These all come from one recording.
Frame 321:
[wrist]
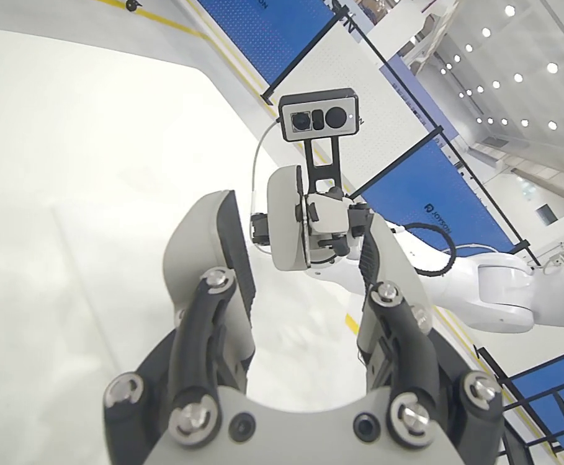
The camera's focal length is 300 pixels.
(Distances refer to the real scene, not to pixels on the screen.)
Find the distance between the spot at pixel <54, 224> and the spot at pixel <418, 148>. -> Approx. 3056 mm.
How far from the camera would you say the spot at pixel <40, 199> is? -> Approx. 267 mm.
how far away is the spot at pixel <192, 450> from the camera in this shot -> Approx. 59 mm.
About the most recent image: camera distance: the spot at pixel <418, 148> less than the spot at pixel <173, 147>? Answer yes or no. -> No.
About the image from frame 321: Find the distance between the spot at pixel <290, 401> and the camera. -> Approx. 346 mm.
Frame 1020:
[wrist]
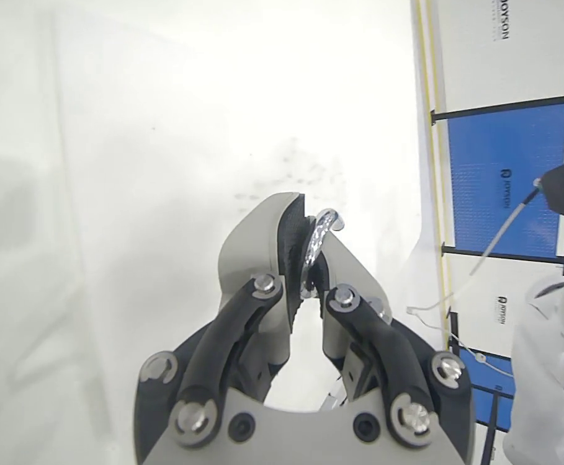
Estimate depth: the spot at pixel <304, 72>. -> Approx. 232 mm.
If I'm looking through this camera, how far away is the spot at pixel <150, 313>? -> Approx. 161 mm.
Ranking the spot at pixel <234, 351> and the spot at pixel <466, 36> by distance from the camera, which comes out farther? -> The spot at pixel <466, 36>.
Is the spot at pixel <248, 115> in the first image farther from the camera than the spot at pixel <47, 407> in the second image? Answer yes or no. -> Yes.
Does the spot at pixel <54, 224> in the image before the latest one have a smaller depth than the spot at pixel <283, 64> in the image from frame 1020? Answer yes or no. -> No.
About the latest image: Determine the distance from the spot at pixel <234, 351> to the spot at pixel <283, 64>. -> Approx. 206 mm.
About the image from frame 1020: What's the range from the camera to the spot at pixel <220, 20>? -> Approx. 172 mm.
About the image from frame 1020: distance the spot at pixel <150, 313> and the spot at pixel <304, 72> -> Approx. 204 mm.
